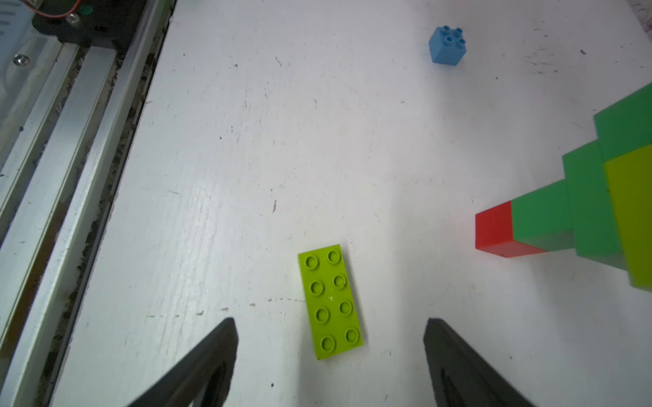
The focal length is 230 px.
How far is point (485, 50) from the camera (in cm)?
30.5
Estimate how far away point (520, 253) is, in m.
0.193
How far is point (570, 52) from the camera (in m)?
0.339
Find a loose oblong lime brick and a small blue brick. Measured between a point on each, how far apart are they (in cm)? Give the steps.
Loose oblong lime brick: at (330, 299), depth: about 15.7 cm
Small blue brick: at (447, 46), depth: about 26.1 cm
Offset in the image plane: about 26.5 cm
Depth offset = 26.1 - 15.7 = 10.4 cm
Distance = sqrt(offset in the image plane^2 + depth offset^2) = sqrt(26.5^2 + 10.4^2) = 28.5 cm
